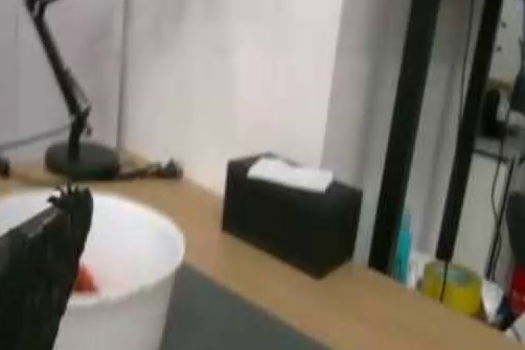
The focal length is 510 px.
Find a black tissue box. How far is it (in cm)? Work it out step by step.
Position in the image: (302, 228)
Edge pixels: (225, 189), (355, 240)
Size in the image = √((355 - 225)² + (240 - 189)²) = 140 px
True size ≈ 22.9 cm
Depth = focal length × true size / size in the image = 510 × 22.9 / 140 = 83.4 cm
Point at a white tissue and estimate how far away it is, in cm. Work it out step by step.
Position in the image: (274, 170)
Edge pixels: (253, 165), (330, 184)
Size in the image = √((330 - 253)² + (184 - 165)²) = 79 px
True size ≈ 13.2 cm
Depth = focal length × true size / size in the image = 510 × 13.2 / 79 = 85.2 cm
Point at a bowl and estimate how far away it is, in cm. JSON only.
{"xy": [111, 332], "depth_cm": 46.7}
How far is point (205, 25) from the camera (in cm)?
102.4
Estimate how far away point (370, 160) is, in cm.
107.6
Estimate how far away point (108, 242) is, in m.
0.638
